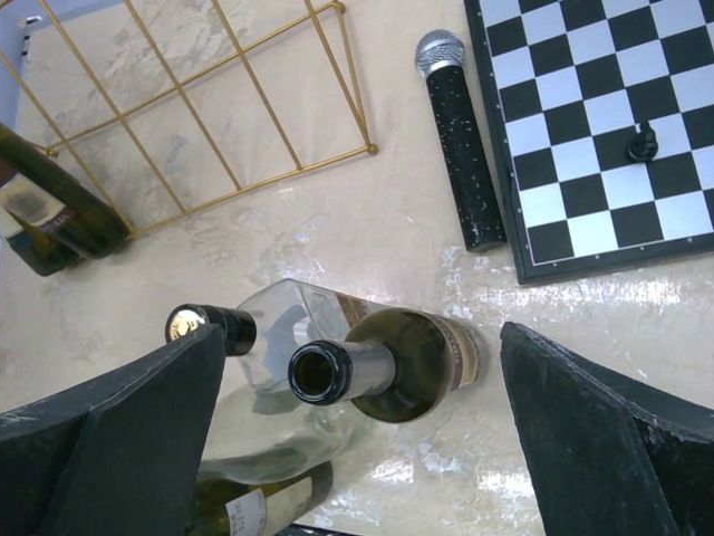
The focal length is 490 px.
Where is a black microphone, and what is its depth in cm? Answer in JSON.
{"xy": [461, 145], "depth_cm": 46.7}
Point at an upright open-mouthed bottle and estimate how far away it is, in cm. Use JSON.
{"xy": [417, 363], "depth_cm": 28.6}
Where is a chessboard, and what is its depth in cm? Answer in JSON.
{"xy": [664, 101], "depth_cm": 41.8}
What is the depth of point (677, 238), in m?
0.400
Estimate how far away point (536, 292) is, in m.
0.456
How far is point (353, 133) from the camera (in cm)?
55.4
